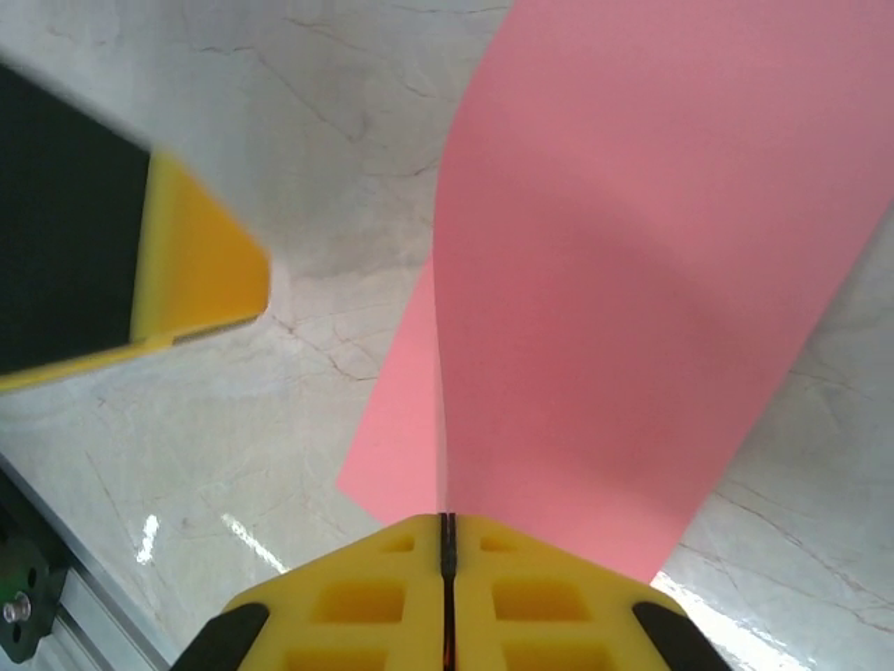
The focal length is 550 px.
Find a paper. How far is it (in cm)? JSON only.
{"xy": [665, 185], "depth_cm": 13.3}
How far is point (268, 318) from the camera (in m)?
0.198
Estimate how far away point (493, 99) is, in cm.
15.4
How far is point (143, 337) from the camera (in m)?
0.099
